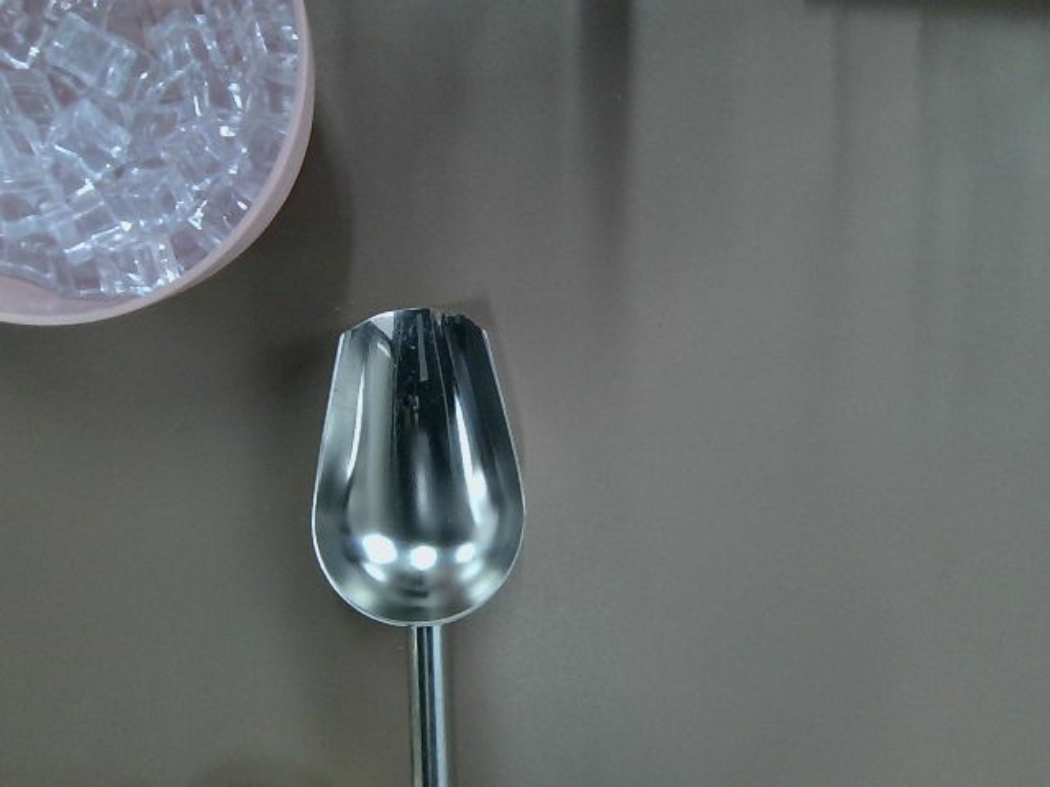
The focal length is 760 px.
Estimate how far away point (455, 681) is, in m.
0.392
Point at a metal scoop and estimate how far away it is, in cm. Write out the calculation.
Pixel: (417, 492)
Endpoints: (315, 547), (519, 547)
Apparent size = 519 − 315 = 204 px
True size ≈ 9.2 cm
Depth = focal length × true size / apparent size = 760 × 9.2 / 204 = 34.3 cm
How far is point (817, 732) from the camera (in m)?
0.393
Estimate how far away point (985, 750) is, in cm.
39.3
